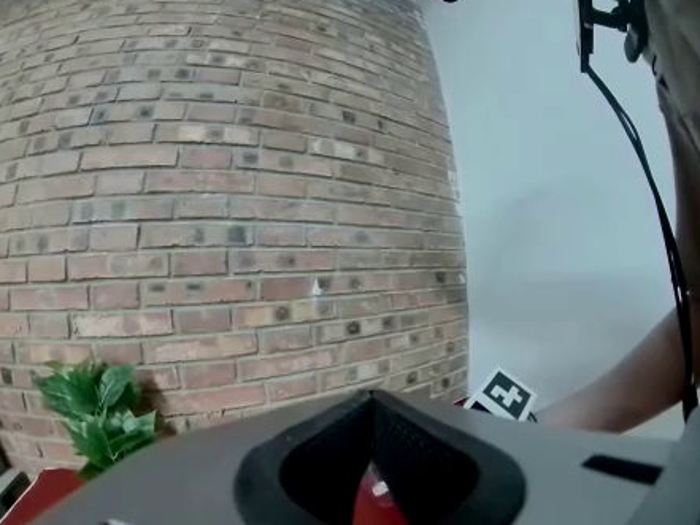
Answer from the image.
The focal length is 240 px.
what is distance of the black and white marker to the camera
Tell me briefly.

The black and white marker lies at roughly 23.5 centimeters from the camera.

